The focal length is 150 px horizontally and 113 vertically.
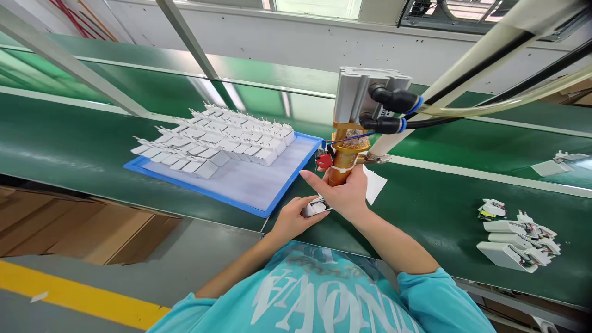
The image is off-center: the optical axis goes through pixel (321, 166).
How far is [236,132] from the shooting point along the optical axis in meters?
0.448

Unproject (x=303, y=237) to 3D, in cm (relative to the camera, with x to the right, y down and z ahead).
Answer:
(-4.3, 22.2, 34.3)

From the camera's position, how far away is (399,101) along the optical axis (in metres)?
0.070

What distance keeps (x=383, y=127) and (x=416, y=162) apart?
0.471 m

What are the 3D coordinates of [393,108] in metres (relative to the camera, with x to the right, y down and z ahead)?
(0.037, -0.040, 0.075)

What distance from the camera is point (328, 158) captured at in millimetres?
161

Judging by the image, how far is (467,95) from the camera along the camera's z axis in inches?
35.85

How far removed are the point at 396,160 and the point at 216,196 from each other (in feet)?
1.729

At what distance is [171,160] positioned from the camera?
378 millimetres

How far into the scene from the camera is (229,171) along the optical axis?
43.1 cm

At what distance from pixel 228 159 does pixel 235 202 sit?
7.67 inches

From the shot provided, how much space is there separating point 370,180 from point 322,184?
29.3cm

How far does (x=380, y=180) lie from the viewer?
44.3 cm

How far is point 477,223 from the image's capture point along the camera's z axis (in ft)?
1.264

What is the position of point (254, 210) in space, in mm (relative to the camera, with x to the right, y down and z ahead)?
(-157, 136, 342)

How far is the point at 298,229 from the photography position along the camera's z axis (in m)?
0.285
